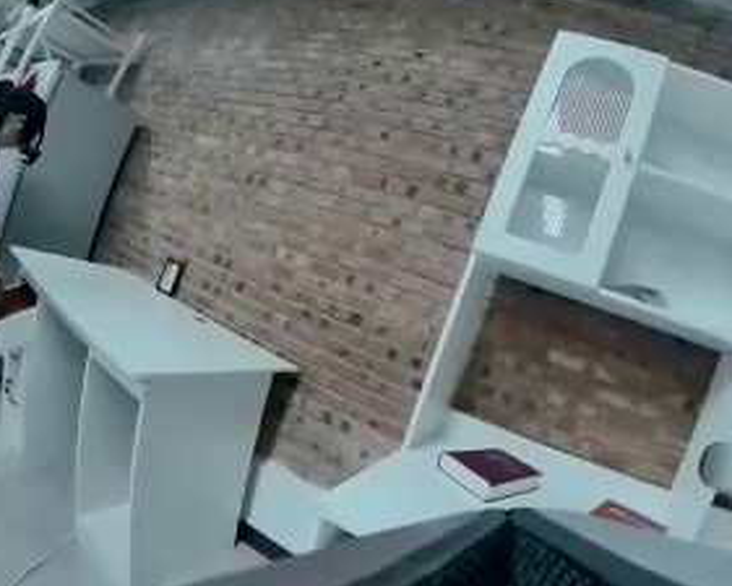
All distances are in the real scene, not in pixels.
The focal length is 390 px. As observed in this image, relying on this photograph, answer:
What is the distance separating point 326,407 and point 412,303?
1.510 feet

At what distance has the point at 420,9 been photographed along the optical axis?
54.65 inches

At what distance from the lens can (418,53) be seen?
135.8 centimetres

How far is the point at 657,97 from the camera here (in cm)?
69.4

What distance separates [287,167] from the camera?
5.040ft

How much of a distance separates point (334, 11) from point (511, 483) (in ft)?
6.200

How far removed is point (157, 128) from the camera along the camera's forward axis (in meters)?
1.973

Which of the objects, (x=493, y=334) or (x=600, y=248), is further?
(x=493, y=334)

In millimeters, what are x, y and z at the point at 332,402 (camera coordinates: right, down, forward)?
(-122, 363, 1330)

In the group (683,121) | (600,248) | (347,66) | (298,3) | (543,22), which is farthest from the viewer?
(298,3)

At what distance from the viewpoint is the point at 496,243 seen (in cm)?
83.5

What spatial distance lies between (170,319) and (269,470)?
622mm

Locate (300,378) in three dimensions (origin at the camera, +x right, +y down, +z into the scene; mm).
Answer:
(-231, 294, 1394)

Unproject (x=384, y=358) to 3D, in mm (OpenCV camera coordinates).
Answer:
(54, 208, 1265)

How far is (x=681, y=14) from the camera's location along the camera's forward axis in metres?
0.934

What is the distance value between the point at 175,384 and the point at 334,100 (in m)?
1.128

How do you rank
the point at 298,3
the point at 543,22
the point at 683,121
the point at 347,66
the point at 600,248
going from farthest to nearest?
1. the point at 298,3
2. the point at 347,66
3. the point at 543,22
4. the point at 683,121
5. the point at 600,248

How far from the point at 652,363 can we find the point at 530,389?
0.366m

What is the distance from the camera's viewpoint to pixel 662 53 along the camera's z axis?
0.955 m

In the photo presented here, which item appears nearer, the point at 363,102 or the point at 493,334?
the point at 493,334

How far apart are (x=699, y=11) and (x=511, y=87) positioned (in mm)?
790

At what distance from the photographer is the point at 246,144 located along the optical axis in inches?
65.24
